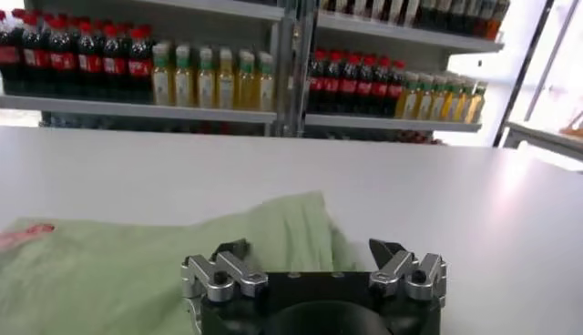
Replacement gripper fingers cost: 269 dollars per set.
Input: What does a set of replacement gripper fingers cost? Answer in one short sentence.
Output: A set of replacement gripper fingers costs 269 dollars.
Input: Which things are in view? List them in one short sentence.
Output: A black and silver gripper, a green cloth, a white table and shelves of bottles are in view.
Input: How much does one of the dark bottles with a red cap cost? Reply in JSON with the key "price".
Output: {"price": "can't tell from the photo"}
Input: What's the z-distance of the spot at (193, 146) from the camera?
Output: Around 52.1 cm.
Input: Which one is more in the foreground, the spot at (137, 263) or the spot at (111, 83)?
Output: The spot at (137, 263) is closer.
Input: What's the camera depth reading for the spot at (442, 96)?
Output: About 128.7 cm from the camera.
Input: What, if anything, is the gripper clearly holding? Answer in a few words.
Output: Nothing that can be seen
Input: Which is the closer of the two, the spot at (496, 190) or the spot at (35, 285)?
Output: I'd say the spot at (35, 285).
